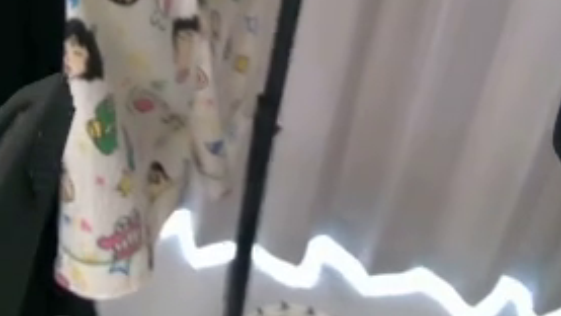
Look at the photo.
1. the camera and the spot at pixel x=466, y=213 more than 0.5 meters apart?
yes
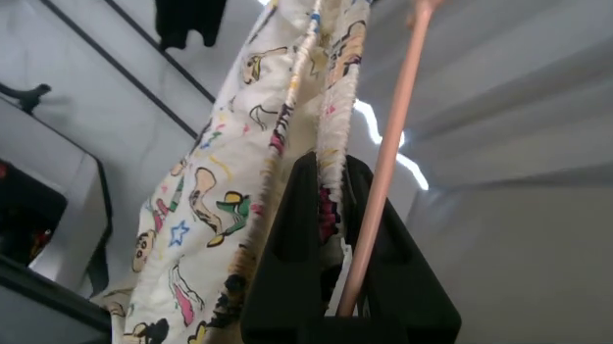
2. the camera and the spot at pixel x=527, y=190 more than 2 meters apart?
no
